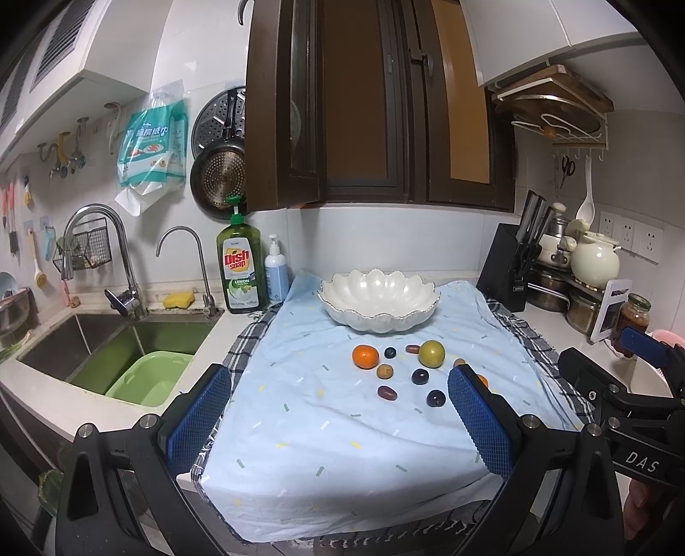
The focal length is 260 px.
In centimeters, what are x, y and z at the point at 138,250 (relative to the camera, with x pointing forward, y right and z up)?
(67.7, -66.6, 13.4)

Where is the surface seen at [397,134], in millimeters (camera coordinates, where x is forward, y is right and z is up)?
(744, 190, 516)

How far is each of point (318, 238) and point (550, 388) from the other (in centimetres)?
65.6

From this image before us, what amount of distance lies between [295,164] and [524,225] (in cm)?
59.1

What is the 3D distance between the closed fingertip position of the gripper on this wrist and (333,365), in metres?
0.339

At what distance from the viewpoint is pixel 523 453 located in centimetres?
5.1

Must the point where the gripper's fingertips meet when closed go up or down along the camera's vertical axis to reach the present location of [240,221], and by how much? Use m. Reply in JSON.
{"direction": "up", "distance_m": 0.206}

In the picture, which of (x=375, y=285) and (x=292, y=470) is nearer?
(x=292, y=470)

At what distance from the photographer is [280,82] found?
33.8cm

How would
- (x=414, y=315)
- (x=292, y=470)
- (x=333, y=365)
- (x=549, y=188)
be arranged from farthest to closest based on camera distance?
(x=549, y=188) > (x=414, y=315) > (x=333, y=365) > (x=292, y=470)

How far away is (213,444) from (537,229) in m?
0.803

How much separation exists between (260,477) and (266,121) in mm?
507

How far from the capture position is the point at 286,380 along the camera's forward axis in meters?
0.414

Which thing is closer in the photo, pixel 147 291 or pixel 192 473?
pixel 192 473

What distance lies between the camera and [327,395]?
38.2 cm

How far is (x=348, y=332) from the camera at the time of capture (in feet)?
1.833

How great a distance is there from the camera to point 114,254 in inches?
26.16

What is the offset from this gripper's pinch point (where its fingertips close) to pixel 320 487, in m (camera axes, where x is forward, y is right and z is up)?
(0.105, -0.022, -0.187)

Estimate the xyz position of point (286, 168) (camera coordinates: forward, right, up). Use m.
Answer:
(0.425, -0.094, 0.217)

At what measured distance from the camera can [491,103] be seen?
24.71 inches

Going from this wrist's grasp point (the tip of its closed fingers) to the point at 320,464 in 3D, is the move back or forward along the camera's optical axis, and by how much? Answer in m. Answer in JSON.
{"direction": "forward", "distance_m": 0.135}

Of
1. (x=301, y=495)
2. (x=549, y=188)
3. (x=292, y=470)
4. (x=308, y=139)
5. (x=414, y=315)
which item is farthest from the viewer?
(x=549, y=188)

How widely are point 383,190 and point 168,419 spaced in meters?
0.862

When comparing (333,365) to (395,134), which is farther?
(395,134)

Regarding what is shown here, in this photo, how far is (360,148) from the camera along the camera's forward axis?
769 millimetres

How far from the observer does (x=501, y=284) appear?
0.624 metres

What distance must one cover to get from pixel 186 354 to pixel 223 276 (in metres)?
0.285
